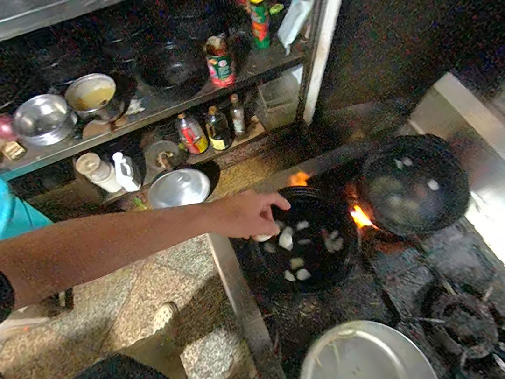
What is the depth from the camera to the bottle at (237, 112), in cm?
130.2
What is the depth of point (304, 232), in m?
0.57
